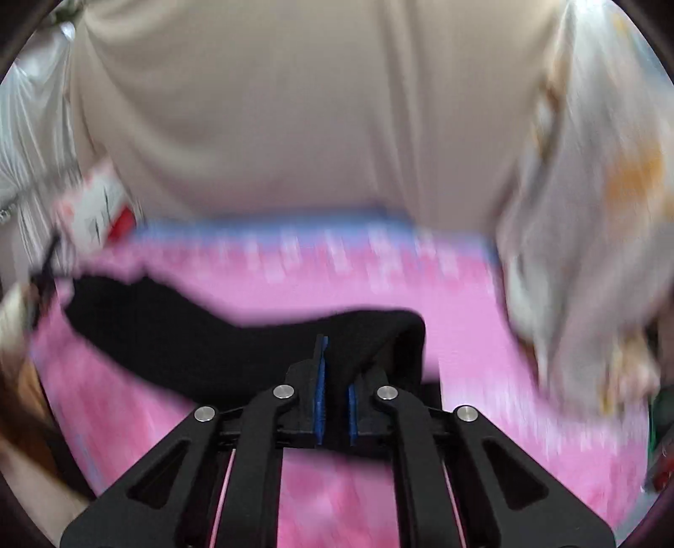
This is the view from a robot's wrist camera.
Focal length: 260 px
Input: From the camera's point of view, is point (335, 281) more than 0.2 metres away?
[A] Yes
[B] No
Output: A
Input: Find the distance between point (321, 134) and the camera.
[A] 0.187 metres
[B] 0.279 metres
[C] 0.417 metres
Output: C
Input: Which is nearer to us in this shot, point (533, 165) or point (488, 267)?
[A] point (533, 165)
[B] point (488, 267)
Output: A
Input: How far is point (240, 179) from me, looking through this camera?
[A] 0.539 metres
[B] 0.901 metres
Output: A
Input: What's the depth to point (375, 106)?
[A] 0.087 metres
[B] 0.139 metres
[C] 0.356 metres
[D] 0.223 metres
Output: C
